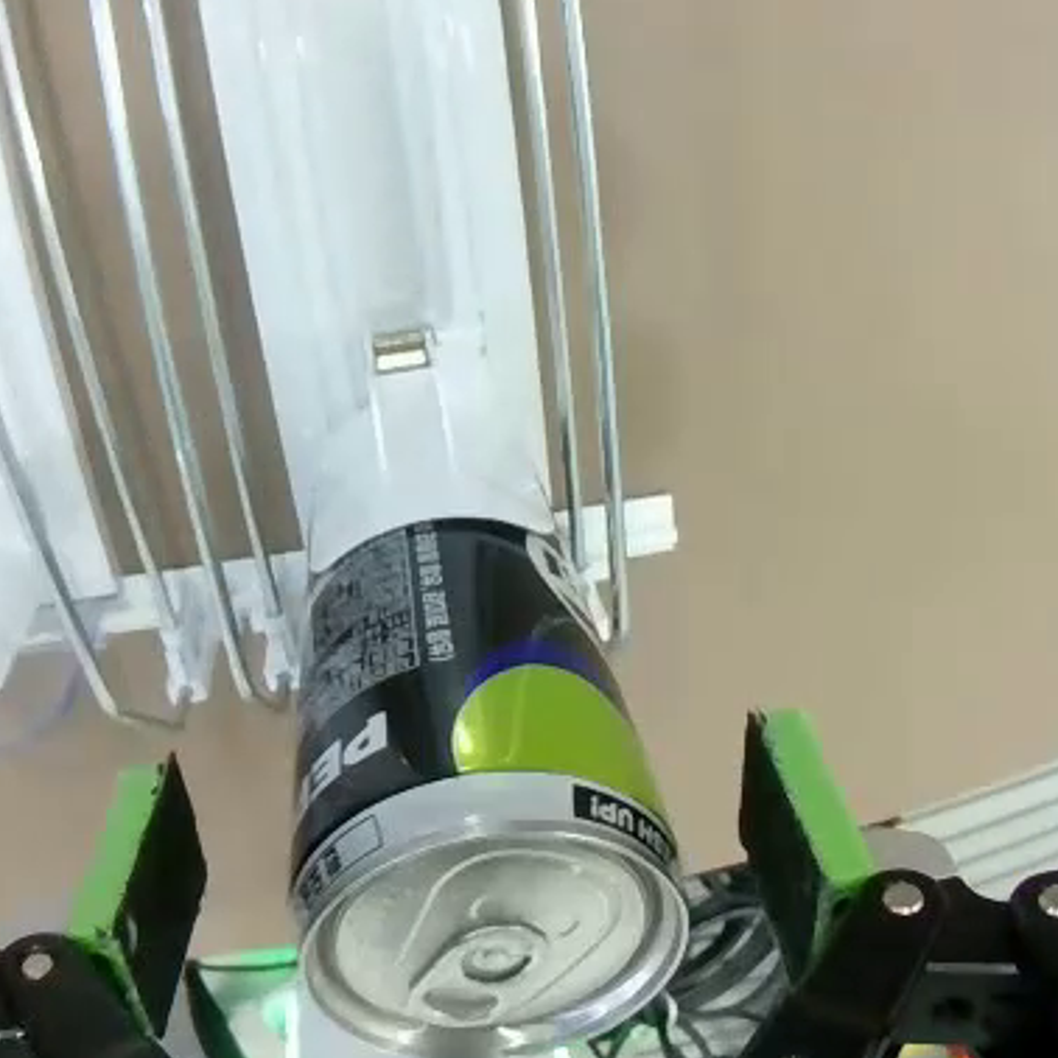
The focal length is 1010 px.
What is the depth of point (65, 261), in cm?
22.5
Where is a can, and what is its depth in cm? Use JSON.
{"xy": [485, 897], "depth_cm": 11.2}
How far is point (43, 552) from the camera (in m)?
0.243
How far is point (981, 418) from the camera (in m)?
0.268
